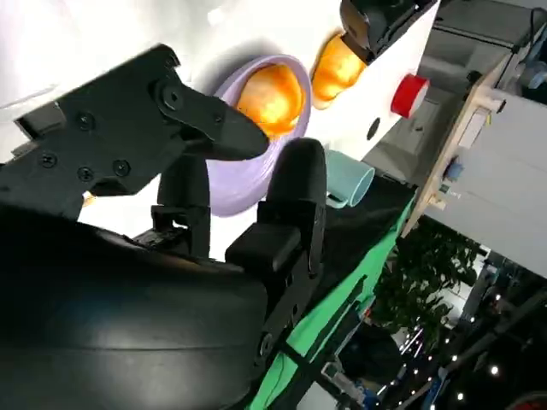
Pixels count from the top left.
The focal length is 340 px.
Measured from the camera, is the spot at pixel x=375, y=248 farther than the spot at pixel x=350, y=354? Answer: no
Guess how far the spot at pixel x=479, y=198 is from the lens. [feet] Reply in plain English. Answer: In this image, the depth of the spot at pixel x=479, y=198 is roughly 6.7 feet.
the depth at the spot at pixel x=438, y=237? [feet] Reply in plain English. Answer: The spot at pixel x=438, y=237 is at a depth of 13.1 feet.
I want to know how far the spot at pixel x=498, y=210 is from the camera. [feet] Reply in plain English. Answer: In this image, the depth of the spot at pixel x=498, y=210 is roughly 6.6 feet.
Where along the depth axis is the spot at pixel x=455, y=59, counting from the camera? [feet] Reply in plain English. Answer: In camera coordinates, the spot at pixel x=455, y=59 has a depth of 6.2 feet.
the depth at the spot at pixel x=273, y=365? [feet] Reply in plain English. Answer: Seen from the camera, the spot at pixel x=273, y=365 lies at a depth of 2.7 feet.
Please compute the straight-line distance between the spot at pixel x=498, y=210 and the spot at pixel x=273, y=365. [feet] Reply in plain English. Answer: A straight line from the spot at pixel x=498, y=210 to the spot at pixel x=273, y=365 would be 6.0 feet long.
